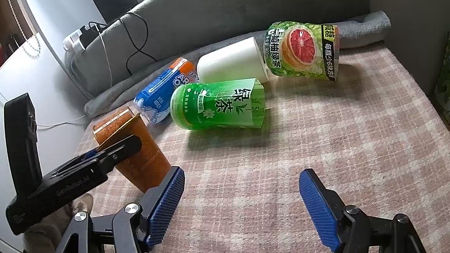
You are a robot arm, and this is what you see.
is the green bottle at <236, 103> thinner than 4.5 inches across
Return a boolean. true
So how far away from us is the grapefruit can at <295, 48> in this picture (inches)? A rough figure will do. That's 9 inches.
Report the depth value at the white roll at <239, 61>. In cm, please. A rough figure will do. Depth: 25 centimeters.
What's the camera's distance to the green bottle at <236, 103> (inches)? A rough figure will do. The camera is 8 inches from the green bottle at <236, 103>.
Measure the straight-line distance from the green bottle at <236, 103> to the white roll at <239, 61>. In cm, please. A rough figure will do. Somewhere around 8 centimeters.
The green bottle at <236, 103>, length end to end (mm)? My estimate is 122 millimeters.
